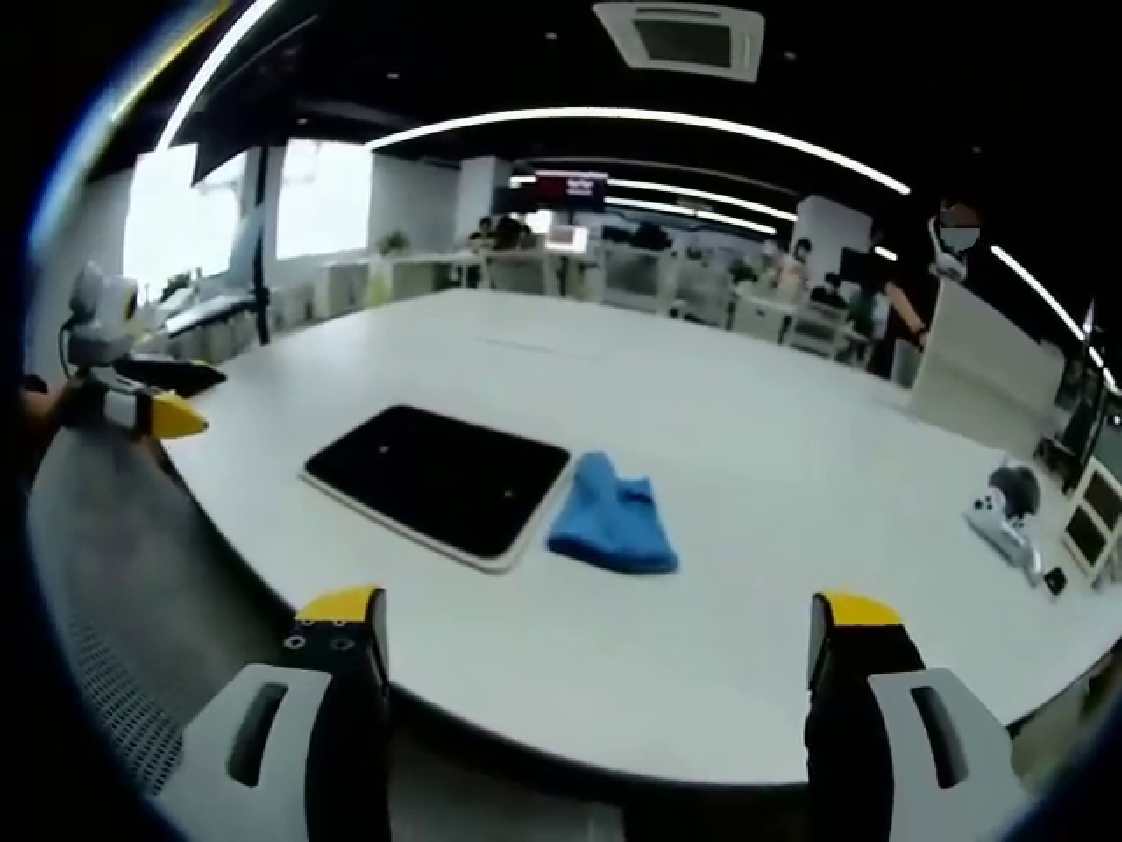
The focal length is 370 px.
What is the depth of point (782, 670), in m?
0.171
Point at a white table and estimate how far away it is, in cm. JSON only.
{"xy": [754, 509], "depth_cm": 31.8}
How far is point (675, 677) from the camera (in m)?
0.172
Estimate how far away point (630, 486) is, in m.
0.308
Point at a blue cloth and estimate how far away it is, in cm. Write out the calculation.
Location: (610, 518)
Endpoints: (566, 498), (666, 532)
Size in the image = √((666 − 566)² + (532 − 498)²) = 106 px
Physical size ≈ 8.2 cm
Depth = focal length × physical size ÷ size in the image = 370 × 8.2 ÷ 106 = 28.6 cm
